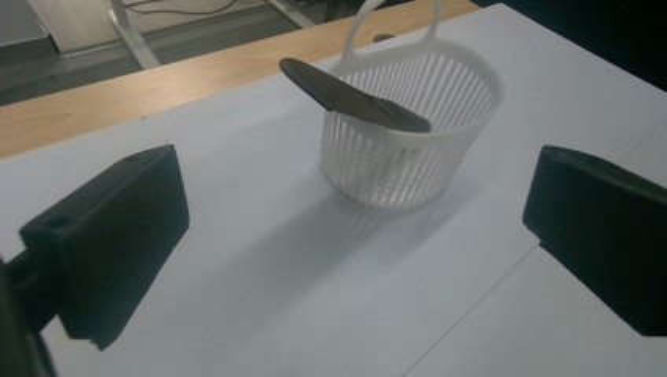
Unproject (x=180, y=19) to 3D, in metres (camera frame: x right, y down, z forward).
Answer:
(-0.708, -0.782, 1.564)

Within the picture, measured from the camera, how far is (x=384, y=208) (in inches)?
11.02

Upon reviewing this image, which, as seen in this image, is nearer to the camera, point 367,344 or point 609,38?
point 367,344

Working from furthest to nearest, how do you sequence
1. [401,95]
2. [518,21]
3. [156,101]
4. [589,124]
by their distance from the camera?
[518,21] > [589,124] > [156,101] > [401,95]

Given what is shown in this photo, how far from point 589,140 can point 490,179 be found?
15.6 centimetres

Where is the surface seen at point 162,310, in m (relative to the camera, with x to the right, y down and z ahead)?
(-0.108, 0.077, 0.214)

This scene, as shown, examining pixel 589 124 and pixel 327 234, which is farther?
pixel 589 124

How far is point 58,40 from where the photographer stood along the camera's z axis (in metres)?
1.336

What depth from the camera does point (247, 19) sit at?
164.9 centimetres

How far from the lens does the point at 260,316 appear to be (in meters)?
0.220

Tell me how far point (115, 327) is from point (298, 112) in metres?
0.299

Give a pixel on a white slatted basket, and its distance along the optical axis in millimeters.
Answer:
[409,148], 215 millimeters

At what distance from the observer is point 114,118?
0.334 meters

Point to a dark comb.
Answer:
(351, 96)

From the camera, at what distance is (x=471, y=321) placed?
0.777 feet

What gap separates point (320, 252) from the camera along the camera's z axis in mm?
254

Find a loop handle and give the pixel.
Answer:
(433,19)

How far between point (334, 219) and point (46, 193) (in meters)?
0.216

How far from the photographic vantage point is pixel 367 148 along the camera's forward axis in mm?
227
